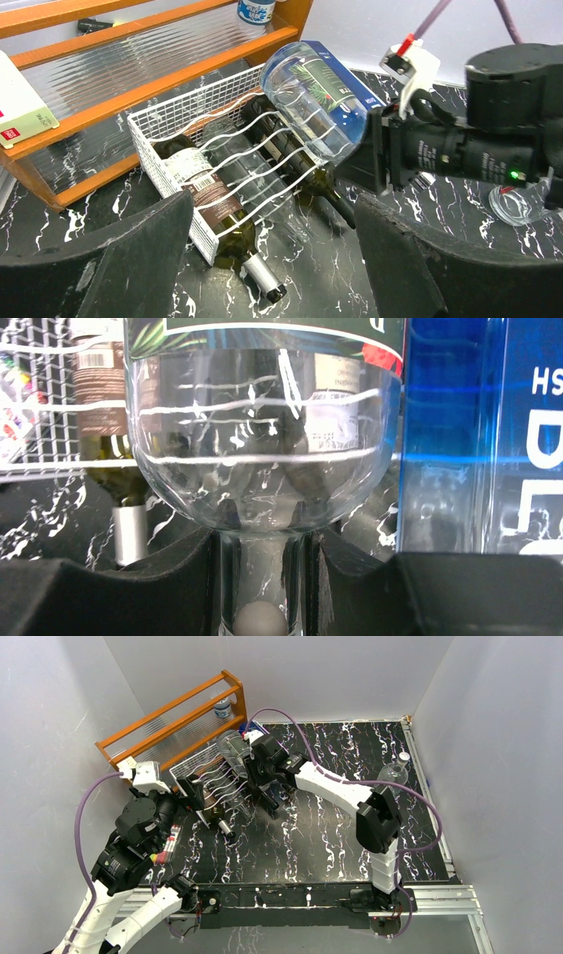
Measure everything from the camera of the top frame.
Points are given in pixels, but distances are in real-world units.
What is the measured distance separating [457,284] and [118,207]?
485 mm

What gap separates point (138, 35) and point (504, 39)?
0.873 meters

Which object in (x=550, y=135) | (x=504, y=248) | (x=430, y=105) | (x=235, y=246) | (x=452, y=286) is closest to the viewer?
(x=452, y=286)

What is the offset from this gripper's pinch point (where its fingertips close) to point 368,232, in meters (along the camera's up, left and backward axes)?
(-0.013, -0.043, 0.024)

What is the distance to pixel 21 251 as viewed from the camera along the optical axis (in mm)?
391

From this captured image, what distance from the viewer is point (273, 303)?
1.276ft

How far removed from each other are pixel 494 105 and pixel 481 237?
0.485 m

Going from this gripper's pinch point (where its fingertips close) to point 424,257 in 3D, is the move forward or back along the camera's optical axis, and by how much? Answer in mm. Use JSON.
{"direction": "back", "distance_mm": 71}

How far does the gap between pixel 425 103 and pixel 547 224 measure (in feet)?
1.998

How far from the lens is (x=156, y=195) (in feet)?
1.555

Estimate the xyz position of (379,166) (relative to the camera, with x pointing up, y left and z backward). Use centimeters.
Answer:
(-0.6, -11.6, -32.1)

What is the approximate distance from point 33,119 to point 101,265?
32.0 cm

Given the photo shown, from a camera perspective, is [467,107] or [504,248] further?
[504,248]

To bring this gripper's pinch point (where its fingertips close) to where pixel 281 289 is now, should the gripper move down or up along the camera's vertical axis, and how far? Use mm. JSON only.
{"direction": "down", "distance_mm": 158}

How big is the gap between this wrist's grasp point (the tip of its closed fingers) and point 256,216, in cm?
35.8

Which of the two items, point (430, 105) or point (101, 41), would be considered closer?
point (430, 105)

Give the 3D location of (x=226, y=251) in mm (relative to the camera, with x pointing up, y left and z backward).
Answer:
(-126, 71, -407)

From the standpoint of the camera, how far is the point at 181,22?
19.10 inches

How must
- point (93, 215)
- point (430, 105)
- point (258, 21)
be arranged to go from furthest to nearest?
point (258, 21) → point (93, 215) → point (430, 105)

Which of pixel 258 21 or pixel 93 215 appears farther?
pixel 258 21

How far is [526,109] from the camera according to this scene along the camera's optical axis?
0.213m

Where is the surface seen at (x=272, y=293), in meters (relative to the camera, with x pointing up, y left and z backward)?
(-0.178, 0.005, -0.387)

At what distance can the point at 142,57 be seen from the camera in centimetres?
43.0

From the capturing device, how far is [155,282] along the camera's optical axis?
10.4 cm

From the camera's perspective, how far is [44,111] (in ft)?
1.000

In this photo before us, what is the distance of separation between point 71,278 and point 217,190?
360mm

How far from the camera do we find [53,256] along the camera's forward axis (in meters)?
0.064
